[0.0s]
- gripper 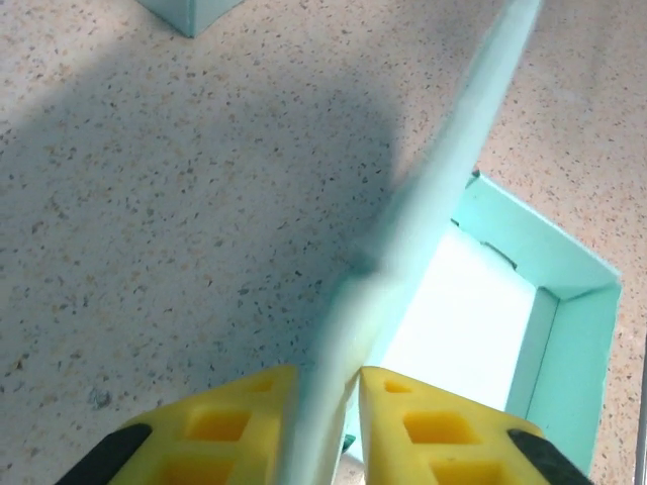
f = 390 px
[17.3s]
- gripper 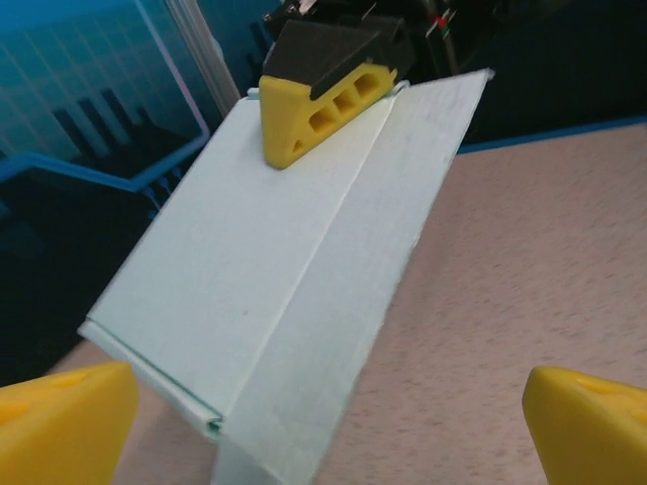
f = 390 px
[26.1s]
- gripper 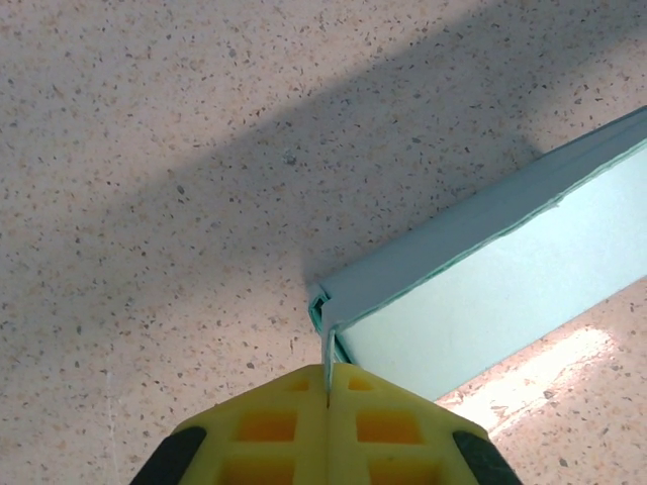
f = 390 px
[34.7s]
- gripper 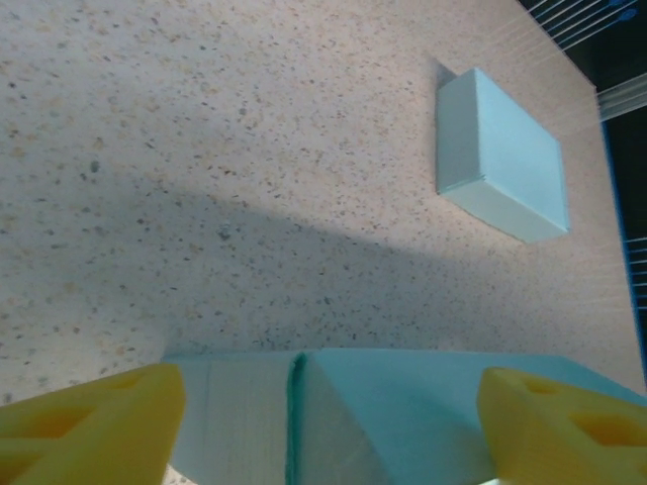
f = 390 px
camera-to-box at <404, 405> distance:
9.5 cm.
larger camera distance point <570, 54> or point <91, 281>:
Point <570, 54>.
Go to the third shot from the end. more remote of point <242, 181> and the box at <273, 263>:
Point <242, 181>.
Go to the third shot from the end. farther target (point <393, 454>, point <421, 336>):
Point <421, 336>.
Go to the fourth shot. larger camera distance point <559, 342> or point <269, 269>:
Point <559, 342>.
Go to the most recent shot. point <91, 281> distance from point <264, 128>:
12.3 cm.
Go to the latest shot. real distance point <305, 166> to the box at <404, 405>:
17.2 cm.
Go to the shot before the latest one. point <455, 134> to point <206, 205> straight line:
14.7 cm.
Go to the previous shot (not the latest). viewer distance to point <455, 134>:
22.4 cm.
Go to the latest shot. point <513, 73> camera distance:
47.1 cm.
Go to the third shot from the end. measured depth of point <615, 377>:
25.9 cm.
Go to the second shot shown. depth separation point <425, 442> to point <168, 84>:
45.8 cm.
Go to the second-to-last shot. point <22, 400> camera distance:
21.2 cm.
